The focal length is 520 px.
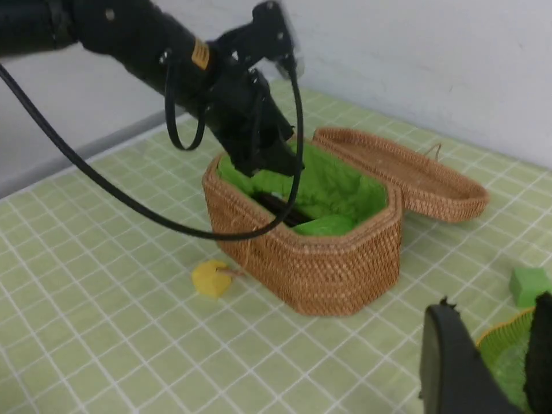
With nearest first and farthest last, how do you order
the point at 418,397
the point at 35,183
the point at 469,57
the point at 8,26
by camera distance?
the point at 8,26
the point at 418,397
the point at 469,57
the point at 35,183

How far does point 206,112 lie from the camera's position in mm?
451

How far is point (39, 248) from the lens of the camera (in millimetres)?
803

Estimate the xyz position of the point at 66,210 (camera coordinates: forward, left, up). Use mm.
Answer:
(877, 347, -5)

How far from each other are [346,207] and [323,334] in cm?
18.6

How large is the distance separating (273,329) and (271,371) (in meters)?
0.06

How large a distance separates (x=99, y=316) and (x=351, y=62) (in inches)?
26.99

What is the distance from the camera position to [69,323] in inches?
26.42

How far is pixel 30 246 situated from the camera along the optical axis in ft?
2.65

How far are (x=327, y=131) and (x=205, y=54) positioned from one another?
38.2 cm

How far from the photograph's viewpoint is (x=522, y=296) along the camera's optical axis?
0.60 m

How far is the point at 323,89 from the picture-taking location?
1.16 metres

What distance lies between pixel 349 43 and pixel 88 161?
551 mm

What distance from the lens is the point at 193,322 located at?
649 mm

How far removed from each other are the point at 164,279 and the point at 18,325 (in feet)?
0.62

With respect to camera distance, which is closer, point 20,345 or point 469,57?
point 20,345

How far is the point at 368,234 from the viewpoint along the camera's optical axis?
22.27 inches

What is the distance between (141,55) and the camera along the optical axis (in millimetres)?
397

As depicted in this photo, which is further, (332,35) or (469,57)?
(332,35)

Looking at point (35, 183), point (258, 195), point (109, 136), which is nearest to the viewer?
point (258, 195)

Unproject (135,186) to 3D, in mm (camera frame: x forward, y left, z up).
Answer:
(914, 243, 36)

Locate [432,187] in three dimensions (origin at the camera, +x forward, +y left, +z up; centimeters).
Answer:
(76.2, -22.9, 2.8)

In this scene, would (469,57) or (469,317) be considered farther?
(469,57)
